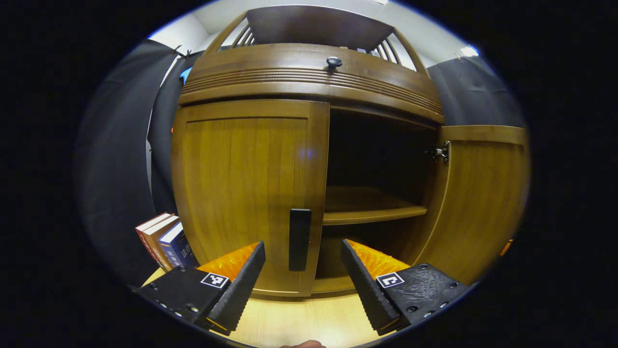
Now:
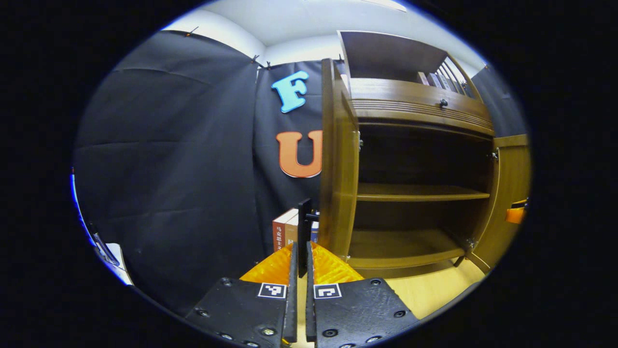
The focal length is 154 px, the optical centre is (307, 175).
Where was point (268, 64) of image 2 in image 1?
[188, 52]
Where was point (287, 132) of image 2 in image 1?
hidden
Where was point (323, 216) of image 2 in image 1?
moved
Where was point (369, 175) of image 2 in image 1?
hidden
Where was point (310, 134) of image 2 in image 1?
hidden
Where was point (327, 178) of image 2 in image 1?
moved
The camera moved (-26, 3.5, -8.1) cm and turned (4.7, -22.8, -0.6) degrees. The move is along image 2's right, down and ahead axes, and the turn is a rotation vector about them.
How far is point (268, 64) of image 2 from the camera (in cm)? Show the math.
Match in image 1: (188, 52)
Lens distortion: too large to triangulate
Depth by eye ~ 83.2 cm
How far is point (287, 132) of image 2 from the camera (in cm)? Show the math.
Match in image 1: hidden, so can't triangulate
Depth by eye ~ 83.1 cm
